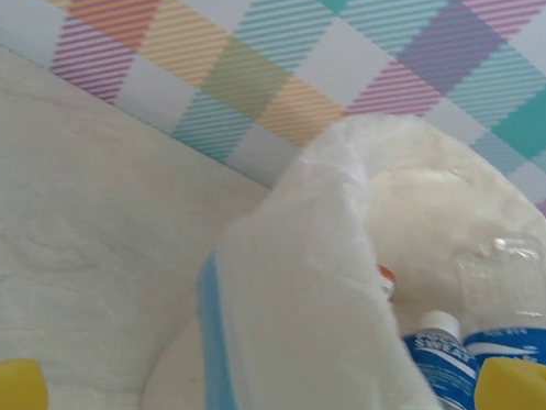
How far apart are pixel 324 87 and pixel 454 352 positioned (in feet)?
1.24

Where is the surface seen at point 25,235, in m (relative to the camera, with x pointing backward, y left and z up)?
(-0.400, 0.236, -0.029)

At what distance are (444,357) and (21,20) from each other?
57.0cm

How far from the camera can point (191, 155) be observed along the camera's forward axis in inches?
23.76

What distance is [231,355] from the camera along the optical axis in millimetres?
212

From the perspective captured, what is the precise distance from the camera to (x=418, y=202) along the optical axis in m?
0.37

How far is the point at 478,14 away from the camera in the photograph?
1.594 feet

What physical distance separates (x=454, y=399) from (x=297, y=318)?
0.409 ft

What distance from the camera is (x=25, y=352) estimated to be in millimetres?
344

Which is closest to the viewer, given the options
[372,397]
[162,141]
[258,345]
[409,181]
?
[372,397]

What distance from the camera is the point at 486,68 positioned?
529 mm

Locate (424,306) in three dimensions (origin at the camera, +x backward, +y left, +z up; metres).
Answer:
(-0.411, -0.144, -0.096)

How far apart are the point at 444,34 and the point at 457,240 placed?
0.26 metres

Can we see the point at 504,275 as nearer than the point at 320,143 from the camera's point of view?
No

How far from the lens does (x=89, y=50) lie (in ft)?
1.75

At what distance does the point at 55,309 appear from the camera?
377 millimetres

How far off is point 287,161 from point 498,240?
33.4 centimetres

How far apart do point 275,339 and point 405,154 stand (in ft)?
0.63

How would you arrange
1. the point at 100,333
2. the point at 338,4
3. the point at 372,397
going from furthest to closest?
the point at 338,4
the point at 100,333
the point at 372,397

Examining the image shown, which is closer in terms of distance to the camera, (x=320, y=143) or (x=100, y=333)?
(x=320, y=143)

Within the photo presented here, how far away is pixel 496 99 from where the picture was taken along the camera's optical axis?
21.91 inches

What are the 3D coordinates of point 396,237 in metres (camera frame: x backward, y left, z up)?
(-0.400, -0.113, -0.030)

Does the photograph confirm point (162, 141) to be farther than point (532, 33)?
Yes
